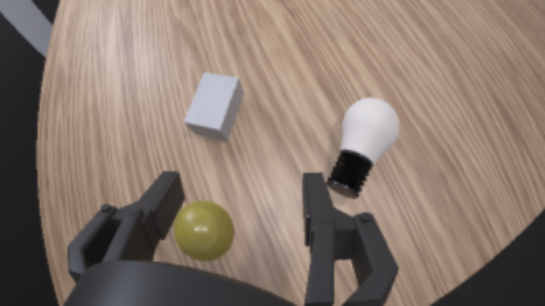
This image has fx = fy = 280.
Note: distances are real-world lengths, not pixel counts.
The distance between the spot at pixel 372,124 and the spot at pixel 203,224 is 12.7cm.
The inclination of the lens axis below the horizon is 72 deg.
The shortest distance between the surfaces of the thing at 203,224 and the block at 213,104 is 5.1cm.
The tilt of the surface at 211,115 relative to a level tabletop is 0 deg.
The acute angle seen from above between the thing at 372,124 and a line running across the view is 61 deg.
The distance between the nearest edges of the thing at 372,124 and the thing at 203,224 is 6.9cm.
